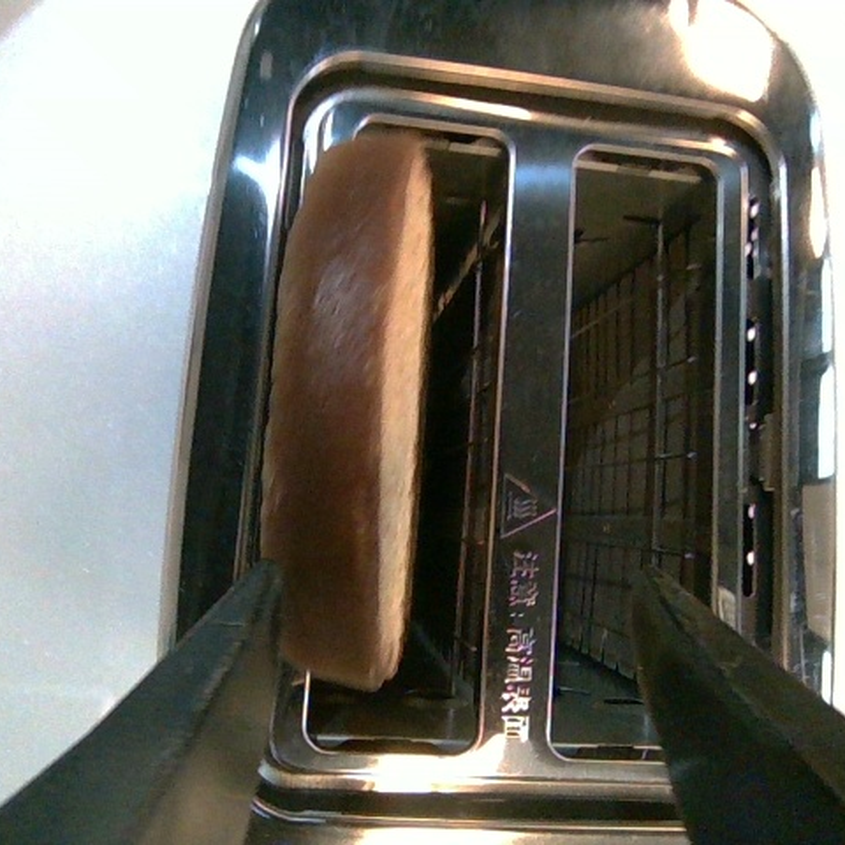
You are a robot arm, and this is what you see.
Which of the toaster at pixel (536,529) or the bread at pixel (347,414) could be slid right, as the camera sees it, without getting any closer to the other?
The toaster.
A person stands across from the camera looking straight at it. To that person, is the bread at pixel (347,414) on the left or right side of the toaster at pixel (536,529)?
Right.
